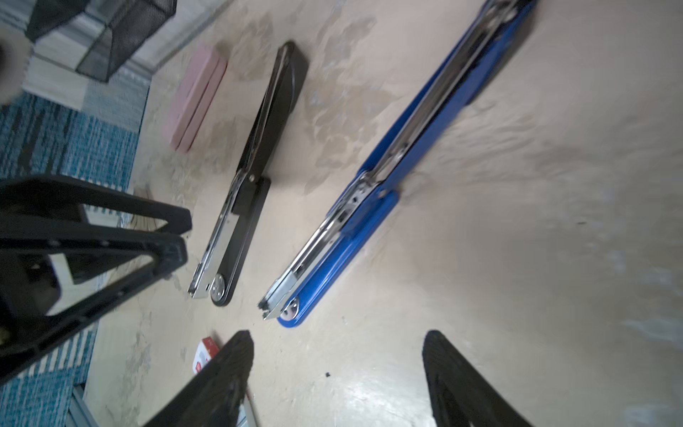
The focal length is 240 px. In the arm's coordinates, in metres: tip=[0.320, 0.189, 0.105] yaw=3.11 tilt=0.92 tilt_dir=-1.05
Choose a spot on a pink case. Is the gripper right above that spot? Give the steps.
Pink case: pixel (193, 128)
Spot straight below the gripper: (409, 319)
Offset right in the image ≈ -0.331 m
Offset up in the image ≈ 0.257 m
Image right, in the arm's axes = (cos(yaw), sin(yaw)) = (cos(3.11), sin(3.11)) = (-1.000, 0.032)
Image up, in the arm's axes = (-sin(yaw), cos(yaw)) = (-0.032, -1.000)
Move = offset right × image right + offset up × image up = -0.331 × (-1.000, 0.032) + 0.257 × (-0.032, -1.000) = (0.323, -0.268) m
Target = tip + move = (0.320, 0.189) + (0.323, -0.268) = (0.643, -0.079) m
Distance to move = √(0.323² + (-0.268)²) = 0.420 m
Lined up (within 0.02 m)? 0.420 ≥ 0.02, so no
